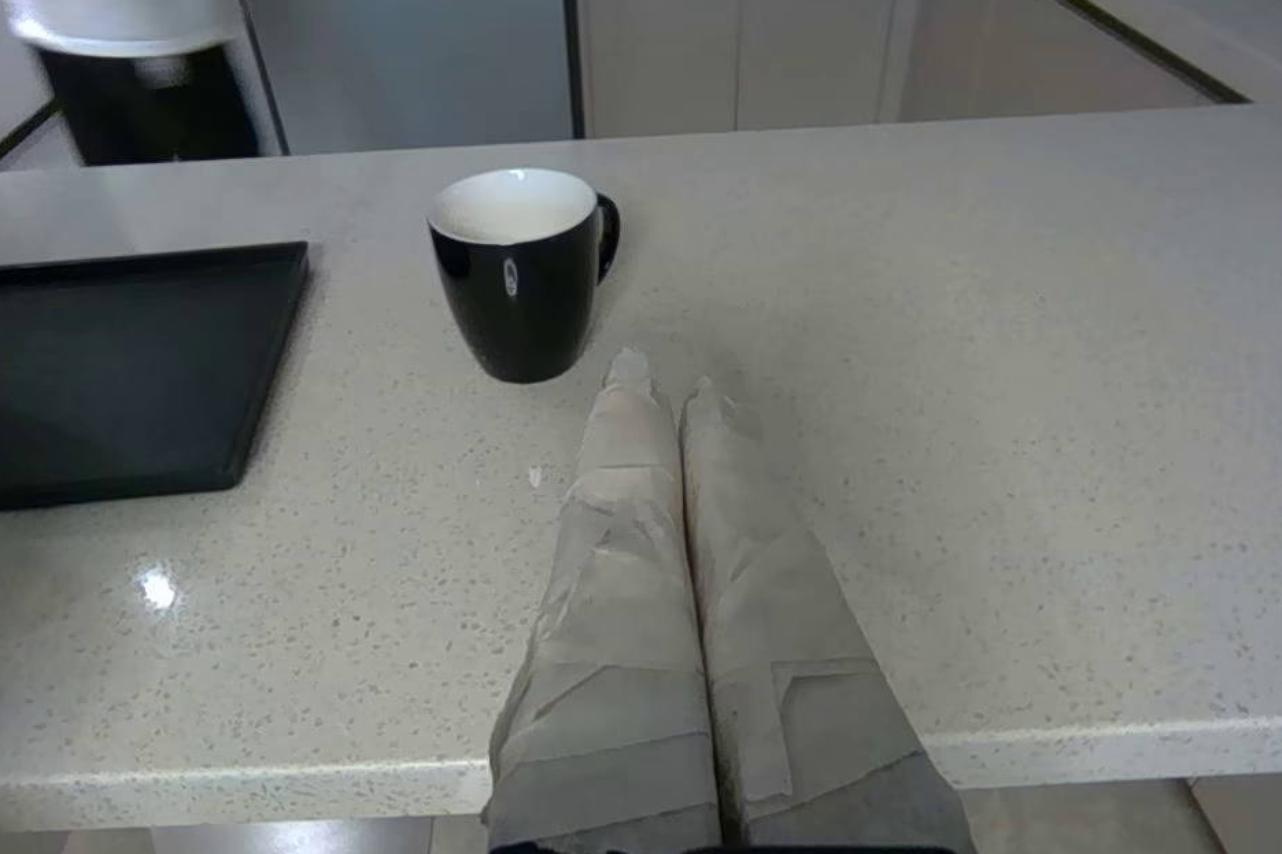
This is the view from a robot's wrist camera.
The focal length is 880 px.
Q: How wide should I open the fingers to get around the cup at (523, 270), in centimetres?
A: about 8.8 cm
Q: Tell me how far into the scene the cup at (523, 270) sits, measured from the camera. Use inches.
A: about 17.4 in
